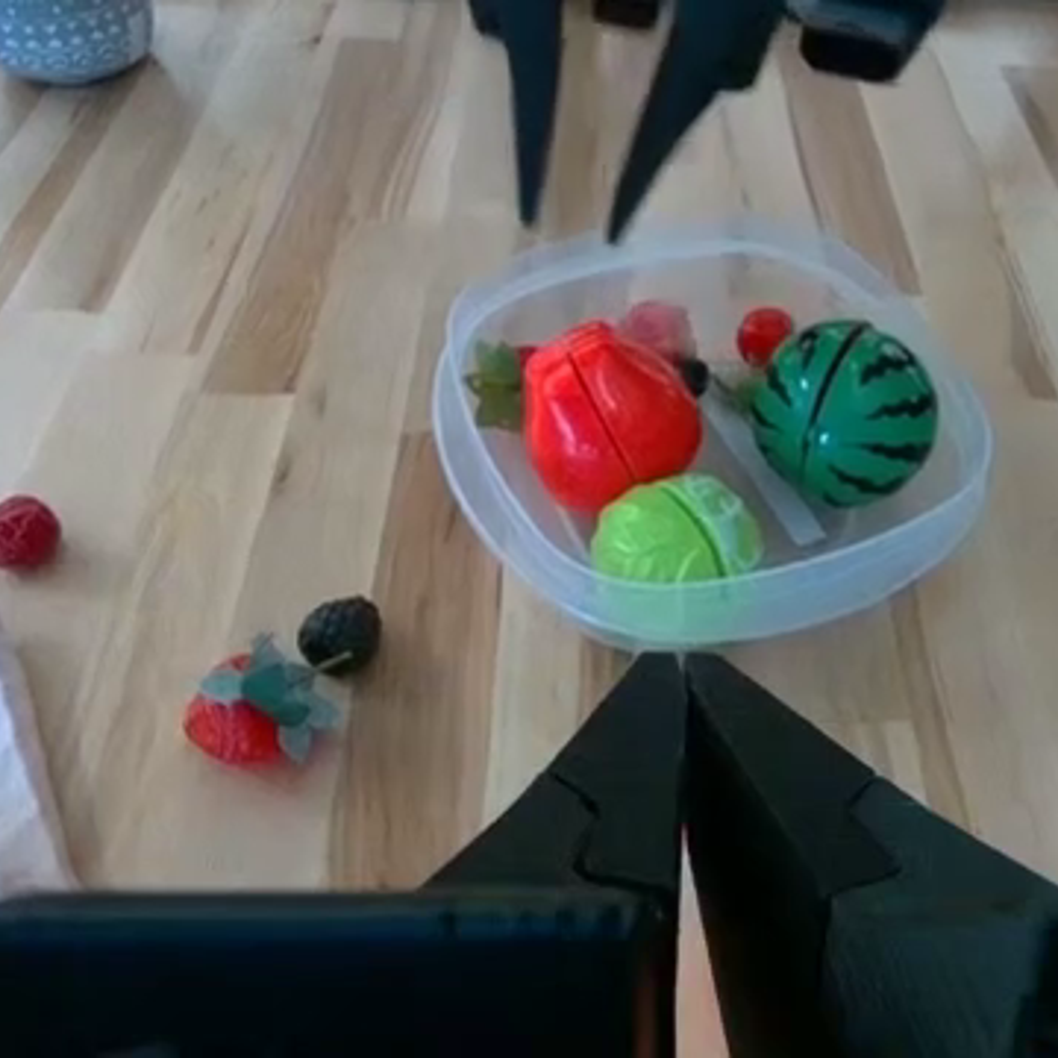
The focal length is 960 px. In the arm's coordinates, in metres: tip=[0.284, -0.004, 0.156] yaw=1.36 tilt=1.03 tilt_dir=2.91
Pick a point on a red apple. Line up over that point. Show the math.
Red apple: at (609, 418)
Spot straight below the gripper: (632, 1037)
Gap right in the image ≈ -0.008 m
Gap up in the image ≈ 0.168 m
Image right, in the arm's axes = (cos(yaw), sin(yaw)) = (cos(1.36), sin(1.36)) = (0.209, 0.978)
Image up, in the arm's axes = (-sin(yaw), cos(yaw)) = (-0.978, 0.209)
Move = gap right · image right + gap up · image up = -0.008 · (0.209, 0.978) + 0.168 · (-0.978, 0.209) = (-0.166, 0.027) m
Goal = tip + move = (0.284, -0.004) + (-0.166, 0.027) = (0.118, 0.023) m
Length of the move = √((-0.166)² + 0.027²) = 0.168 m
Lined up to begin with (within 0.02 m)? 0.168 ≥ 0.02, so no
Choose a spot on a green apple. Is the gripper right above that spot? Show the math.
Green apple: at (677, 527)
Spot straight below the gripper: (632, 1037)
Gap right in the image ≈ 0.013 m
Gap up in the image ≈ 0.127 m
Image right, in the arm's axes = (cos(yaw), sin(yaw)) = (cos(1.36), sin(1.36)) = (0.209, 0.978)
Image up, in the arm's axes = (-sin(yaw), cos(yaw)) = (-0.978, 0.209)
Move = gap right · image right + gap up · image up = 0.013 · (0.209, 0.978) + 0.127 · (-0.978, 0.209) = (-0.121, 0.039) m
Goal = tip + move = (0.284, -0.004) + (-0.121, 0.039) = (0.163, 0.035) m
Length of the move = √((-0.121)² + 0.039²) = 0.127 m
Lined up (within 0.02 m)? 0.127 ≥ 0.02, so no
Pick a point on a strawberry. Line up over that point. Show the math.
Strawberry: at (260, 709)
Spot straight below the gripper: (632, 1037)
Gap right in the image ≈ -0.107 m
Gap up in the image ≈ 0.079 m
Image right, in the arm's axes = (cos(yaw), sin(yaw)) = (cos(1.36), sin(1.36)) = (0.209, 0.978)
Image up, in the arm's axes = (-sin(yaw), cos(yaw)) = (-0.978, 0.209)
Move = gap right · image right + gap up · image up = -0.107 · (0.209, 0.978) + 0.079 · (-0.978, 0.209) = (-0.100, -0.088) m
Goal = tip + move = (0.284, -0.004) + (-0.100, -0.088) = (0.184, -0.092) m
Length of the move = √((-0.100)² + (-0.088)²) = 0.133 m
Lined up to begin with (within 0.02 m)? 0.133 ≥ 0.02, so no
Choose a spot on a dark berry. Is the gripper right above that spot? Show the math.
Dark berry: at (339, 630)
Spot straight below the gripper: (632, 1037)
Gap right in the image ≈ -0.089 m
Gap up in the image ≈ 0.107 m
Image right, in the arm's axes = (cos(yaw), sin(yaw)) = (cos(1.36), sin(1.36)) = (0.209, 0.978)
Image up, in the arm's axes = (-sin(yaw), cos(yaw)) = (-0.978, 0.209)
Move = gap right · image right + gap up · image up = -0.089 · (0.209, 0.978) + 0.107 · (-0.978, 0.209) = (-0.123, -0.065) m
Goal = tip + move = (0.284, -0.004) + (-0.123, -0.065) = (0.161, -0.069) m
Length of the move = √((-0.123)² + (-0.065)²) = 0.139 m
Lined up (within 0.02 m)? 0.139 ≥ 0.02, so no
